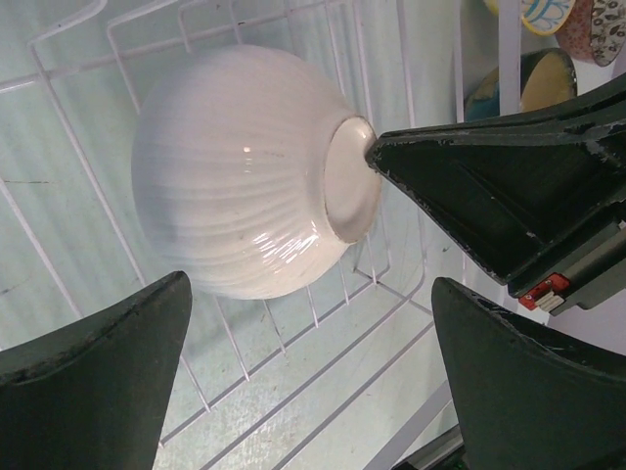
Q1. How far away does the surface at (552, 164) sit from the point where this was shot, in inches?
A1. 6.1 in

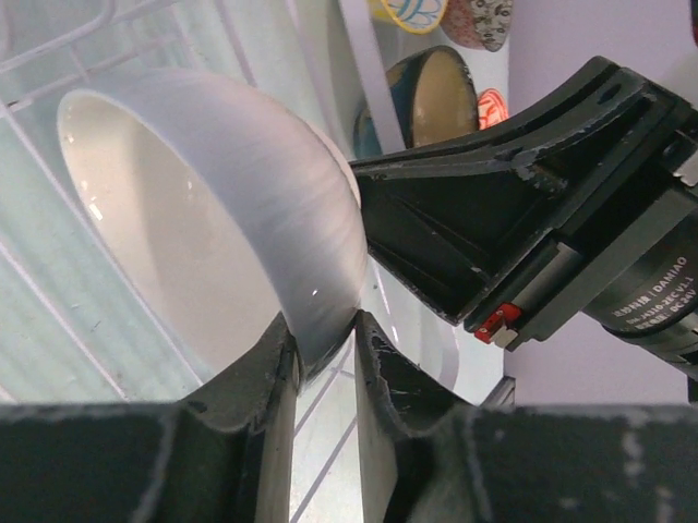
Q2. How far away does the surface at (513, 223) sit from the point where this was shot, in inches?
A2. 6.6 in

